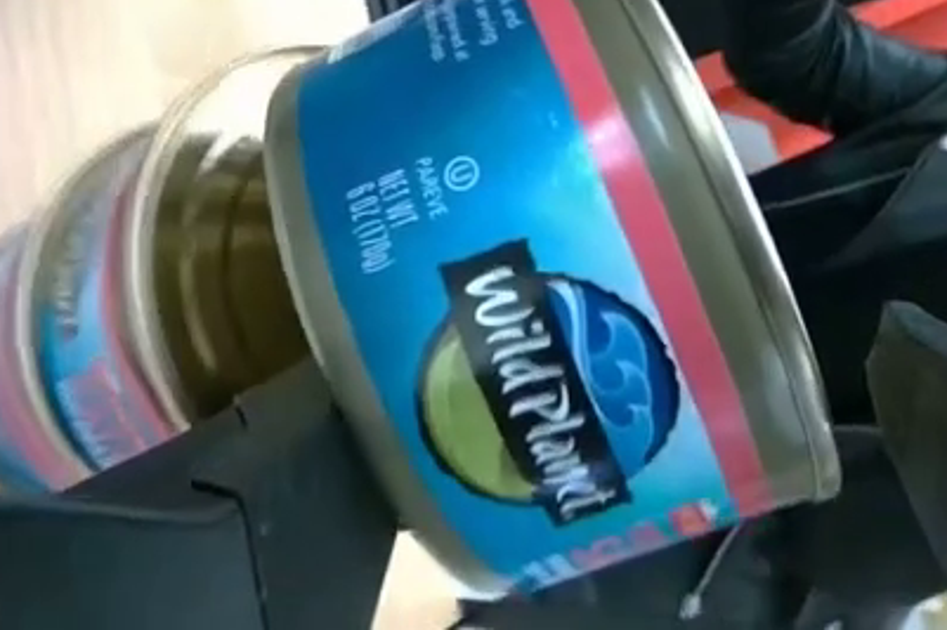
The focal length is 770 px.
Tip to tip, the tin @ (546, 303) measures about 68 mm.
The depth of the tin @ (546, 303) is 74 mm.
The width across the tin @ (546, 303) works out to 46 mm.
